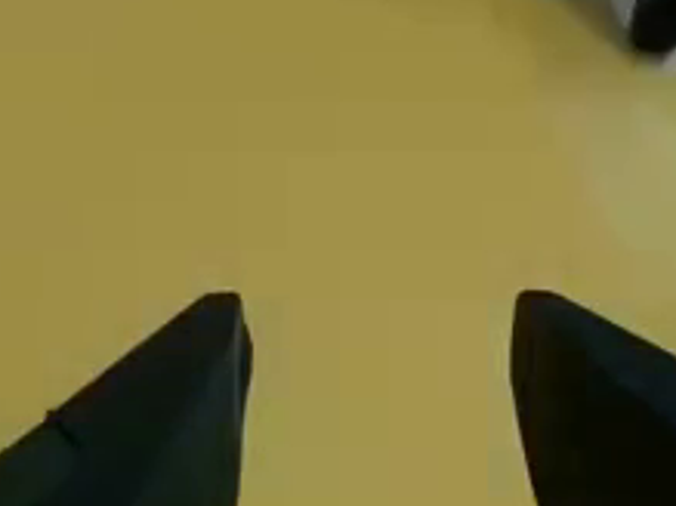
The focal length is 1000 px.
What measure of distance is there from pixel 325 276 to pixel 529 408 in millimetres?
145

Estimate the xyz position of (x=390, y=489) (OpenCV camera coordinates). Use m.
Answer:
(0.013, 0.060, 0.261)

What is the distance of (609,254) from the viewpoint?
0.991 feet

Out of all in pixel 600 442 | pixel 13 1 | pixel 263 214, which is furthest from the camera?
pixel 263 214

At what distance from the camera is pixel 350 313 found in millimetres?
249

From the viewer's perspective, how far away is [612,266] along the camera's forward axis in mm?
303

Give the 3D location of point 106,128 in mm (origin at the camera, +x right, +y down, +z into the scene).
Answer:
(-49, -26, 208)

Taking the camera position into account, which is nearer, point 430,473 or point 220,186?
point 220,186

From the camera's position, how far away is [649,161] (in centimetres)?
30.9

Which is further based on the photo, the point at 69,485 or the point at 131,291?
the point at 131,291

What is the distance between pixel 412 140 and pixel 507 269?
0.162 ft

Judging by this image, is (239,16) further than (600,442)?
Yes

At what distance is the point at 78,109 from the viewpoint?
0.20 meters

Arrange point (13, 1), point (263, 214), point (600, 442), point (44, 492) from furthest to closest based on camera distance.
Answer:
1. point (263, 214)
2. point (13, 1)
3. point (600, 442)
4. point (44, 492)

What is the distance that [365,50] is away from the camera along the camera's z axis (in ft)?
0.80

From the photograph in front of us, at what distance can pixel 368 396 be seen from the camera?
0.835ft

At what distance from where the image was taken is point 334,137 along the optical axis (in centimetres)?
24.2

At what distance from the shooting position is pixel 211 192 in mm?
224

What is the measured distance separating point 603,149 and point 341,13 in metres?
0.10

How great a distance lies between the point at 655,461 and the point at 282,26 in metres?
0.17

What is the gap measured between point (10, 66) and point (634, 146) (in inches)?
7.44

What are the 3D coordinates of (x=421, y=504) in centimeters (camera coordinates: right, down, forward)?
(2.1, 6.5, 26.8)
